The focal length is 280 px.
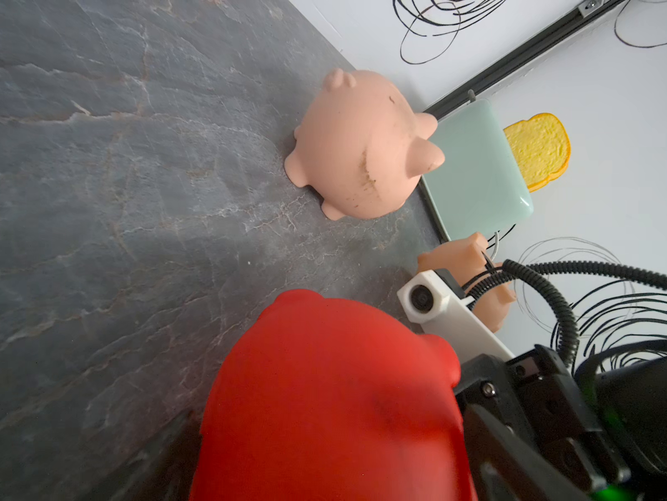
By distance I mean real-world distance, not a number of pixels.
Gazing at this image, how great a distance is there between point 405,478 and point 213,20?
0.31 metres

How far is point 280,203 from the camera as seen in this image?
224 mm

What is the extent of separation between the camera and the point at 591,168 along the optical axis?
59.2 cm

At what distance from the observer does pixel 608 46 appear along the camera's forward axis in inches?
22.90

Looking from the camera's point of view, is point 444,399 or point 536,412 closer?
point 444,399

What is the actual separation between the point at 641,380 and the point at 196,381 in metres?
0.23

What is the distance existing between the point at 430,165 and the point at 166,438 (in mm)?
214

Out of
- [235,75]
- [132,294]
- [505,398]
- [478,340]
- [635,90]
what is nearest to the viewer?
[132,294]

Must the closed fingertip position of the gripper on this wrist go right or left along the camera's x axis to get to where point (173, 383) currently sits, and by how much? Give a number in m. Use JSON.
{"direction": "left", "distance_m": 0.071}

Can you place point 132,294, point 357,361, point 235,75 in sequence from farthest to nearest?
1. point 235,75
2. point 132,294
3. point 357,361

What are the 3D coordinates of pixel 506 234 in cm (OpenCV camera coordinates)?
(41.0, -3.5, 67.3)

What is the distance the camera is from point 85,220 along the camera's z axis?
11.8 cm

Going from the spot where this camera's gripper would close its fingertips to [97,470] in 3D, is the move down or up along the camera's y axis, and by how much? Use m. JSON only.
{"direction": "down", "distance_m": 0.021}

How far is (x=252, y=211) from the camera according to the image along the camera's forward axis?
0.20 m

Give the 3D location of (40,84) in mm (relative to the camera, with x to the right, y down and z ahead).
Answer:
(-129, -68, 121)

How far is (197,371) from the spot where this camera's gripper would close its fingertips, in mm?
75

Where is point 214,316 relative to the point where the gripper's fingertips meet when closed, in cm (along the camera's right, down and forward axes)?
(-6.3, -1.8, 5.4)

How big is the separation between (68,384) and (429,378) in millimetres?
127

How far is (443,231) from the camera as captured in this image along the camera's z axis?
0.56 m

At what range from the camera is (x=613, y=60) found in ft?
1.89

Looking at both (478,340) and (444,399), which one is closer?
(444,399)

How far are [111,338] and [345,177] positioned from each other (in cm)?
17.1

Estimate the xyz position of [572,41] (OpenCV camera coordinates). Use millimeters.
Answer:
(513, -421, 613)

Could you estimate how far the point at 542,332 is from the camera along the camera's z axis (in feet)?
2.06

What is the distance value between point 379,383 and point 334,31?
0.55m

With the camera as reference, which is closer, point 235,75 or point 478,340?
point 478,340

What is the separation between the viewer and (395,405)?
0.08m
